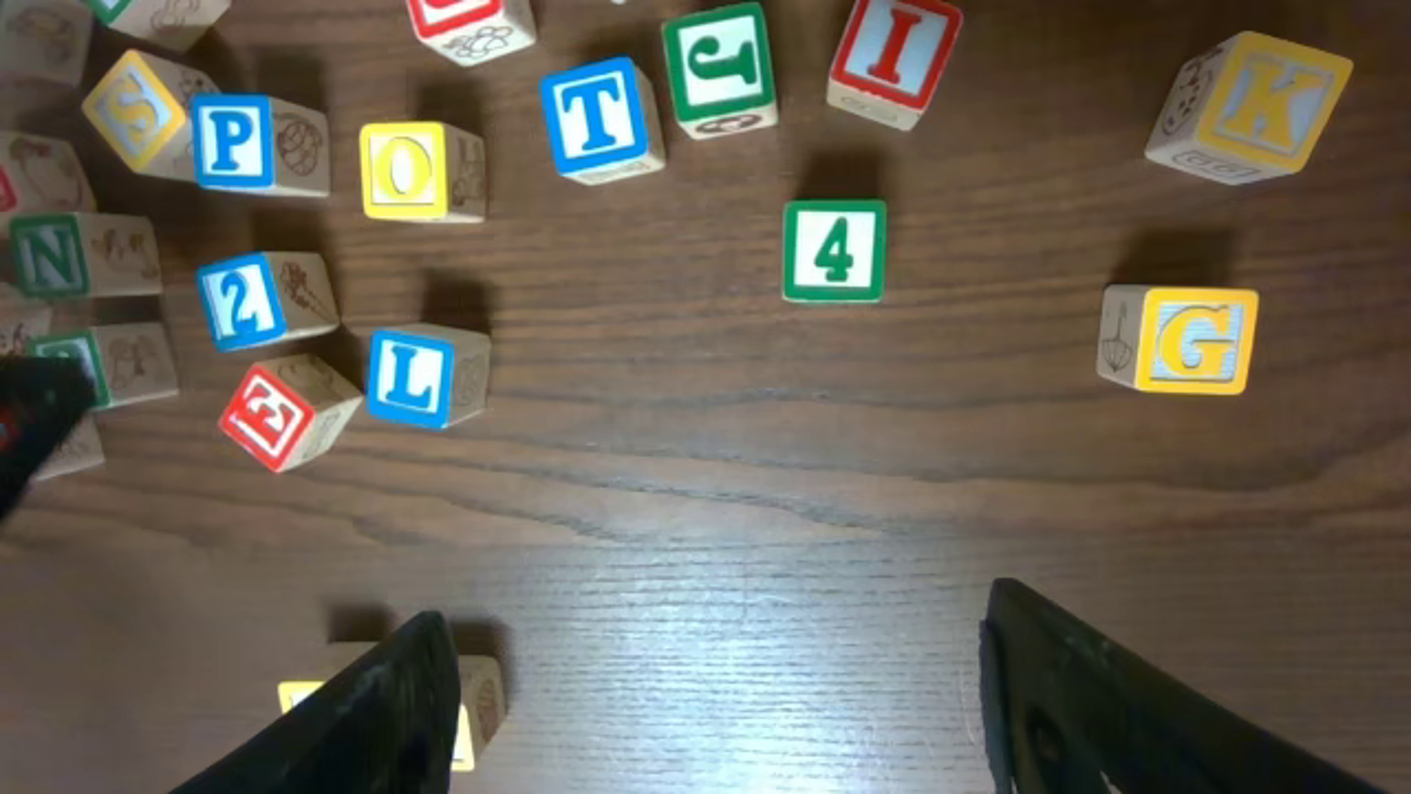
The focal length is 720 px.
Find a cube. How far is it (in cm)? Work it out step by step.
Pixel: (1257, 91)
Edges: (1177, 77), (1318, 140)
Span in pixels = sqrt((1318 - 1177)^2 + (140 - 77)^2) = 154 px
Real span ≈ 4.1 cm
Distance from the camera = focal length * real span / span in pixels = 720 * 4.1 / 154 = 19.2 cm
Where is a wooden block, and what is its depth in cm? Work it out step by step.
Pixel: (898, 36)
Edges: (844, 37), (939, 73)
Span in pixels = sqrt((939 - 844)^2 + (73 - 37)^2) = 102 px
Real span ≈ 2.9 cm
Distance from the camera = focal length * real span / span in pixels = 720 * 2.9 / 102 = 20.5 cm
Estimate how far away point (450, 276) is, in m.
0.266
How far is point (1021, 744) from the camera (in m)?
0.086
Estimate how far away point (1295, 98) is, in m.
0.190
